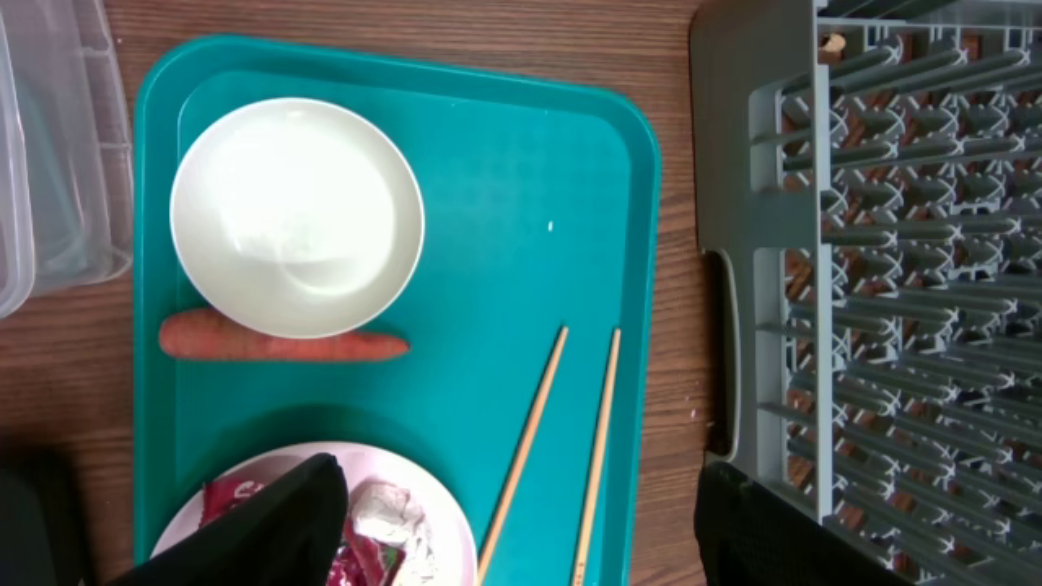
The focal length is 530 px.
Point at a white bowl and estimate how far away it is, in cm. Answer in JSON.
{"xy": [298, 202], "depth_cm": 29.6}
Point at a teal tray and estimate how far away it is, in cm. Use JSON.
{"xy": [529, 152], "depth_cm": 33.9}
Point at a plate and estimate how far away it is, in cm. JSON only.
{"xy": [370, 464], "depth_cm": 31.4}
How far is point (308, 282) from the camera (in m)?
0.300
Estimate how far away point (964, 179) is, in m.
0.425
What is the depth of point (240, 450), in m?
0.308
